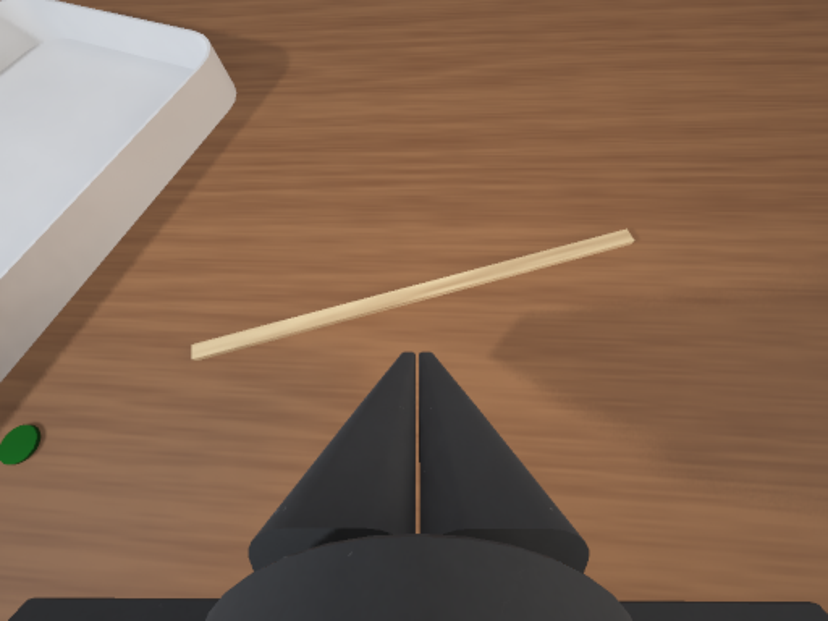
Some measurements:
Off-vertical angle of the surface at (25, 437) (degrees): 90
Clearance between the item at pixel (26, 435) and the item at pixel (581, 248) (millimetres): 79
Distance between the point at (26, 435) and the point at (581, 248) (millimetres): 298
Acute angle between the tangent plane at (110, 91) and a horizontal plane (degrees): 0
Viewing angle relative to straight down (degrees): 21
